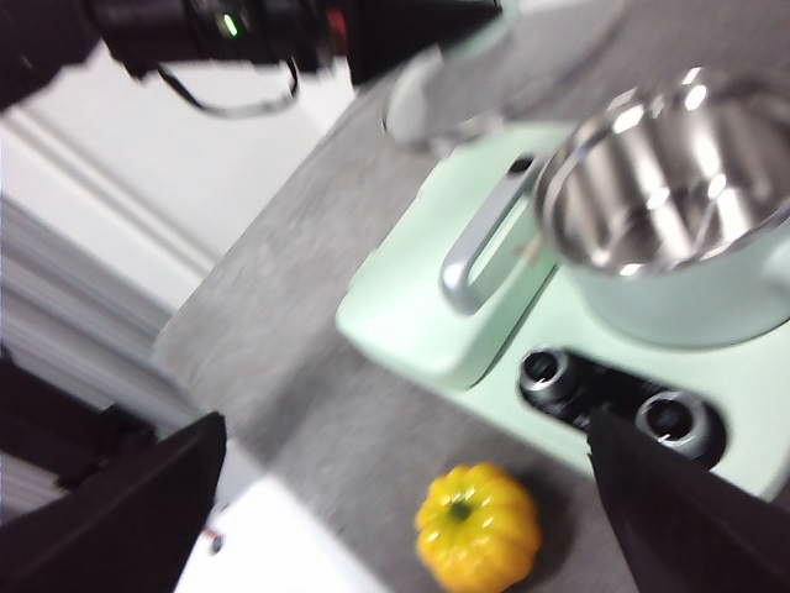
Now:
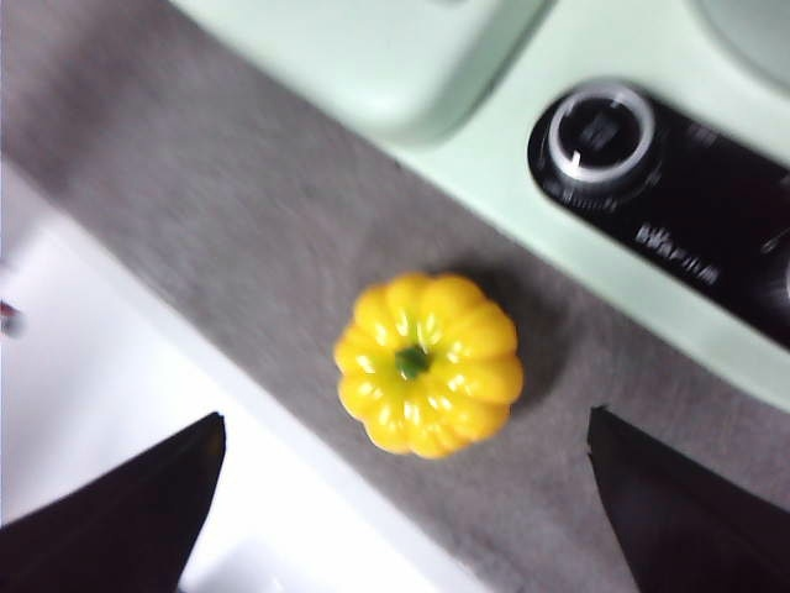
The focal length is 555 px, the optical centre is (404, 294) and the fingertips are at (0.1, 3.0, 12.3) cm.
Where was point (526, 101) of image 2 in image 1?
[516, 361]
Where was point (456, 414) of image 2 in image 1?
[487, 547]
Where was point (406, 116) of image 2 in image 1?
[450, 368]
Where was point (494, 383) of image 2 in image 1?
[509, 523]
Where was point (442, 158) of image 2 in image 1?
[473, 394]
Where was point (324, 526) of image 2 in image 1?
out of view
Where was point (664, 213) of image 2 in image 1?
[588, 407]
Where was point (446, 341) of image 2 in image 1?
[479, 496]
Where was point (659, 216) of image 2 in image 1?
[586, 409]
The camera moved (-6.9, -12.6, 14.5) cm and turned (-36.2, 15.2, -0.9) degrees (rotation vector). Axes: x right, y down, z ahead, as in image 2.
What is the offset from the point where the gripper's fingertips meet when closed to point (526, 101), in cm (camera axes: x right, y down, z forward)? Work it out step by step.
Match in image 1: (516, 361)
Lens distortion: small
Without the rotation = (516, 361) rotated by (36.2, -15.2, 0.9) degrees = (369, -17)
Parallax in x = 369 - 526 = -157 px
Pixels from centre = 369 - 404 = -35 px
Depth = (focal length · move right - pixels from centre · move ahead) / parallax = (555 · (-6.9) - (-35) · 14.5) / (-157) = (-3829.5 - (-507.5)) / (-157) = -3322 / (-157) = 21.2 cm
Right of the camera = (x - centre x) · depth / focal length = (526 - 404) · 21.2 / 555 = 4.7 cm
Down from the camera = (y - centre y) · depth / focal length = (101 - 294) · 21.2 / 555 = -7.4 cm
From the fingertips = (right, down, depth) - fingertips = (4.7, -7.4, 21.2) - (0.1, 3.0, 12.3) = (4.6, -10.4, 8.9) cm
Between the fingers? no
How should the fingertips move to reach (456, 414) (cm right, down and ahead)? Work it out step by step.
Match in image 1: (487, 547)
Lens distortion: small
Without the rotation = (487, 547) rotated by (36.2, -15.2, 0.9) degrees = (332, 177)
Parallax in y = 177 - 414 = -237 px
Pixels from centre = 177 - 294 = -117 px
Depth = (focal length · move down - pixels from centre · move ahead) / parallax = (555 · (-12.6) - (-117) · 14.5) / (-237) = (-6993 - (-1696.5)) / (-237) = -5296.5 / (-237) = 22.3 cm
Right of the camera = (x - centre x) · depth / focal length = (456 - 404) · 22.3 / 555 = 2.1 cm
Down from the camera = (y - centre y) · depth / focal length = (414 - 294) · 22.3 / 555 = 4.8 cm
From the fingertips = (right, down, depth) - fingertips = (2.1, 4.8, 22.3) - (0.1, 3.0, 12.3) = (2.0, 1.8, 10.0) cm
Between the fingers? no
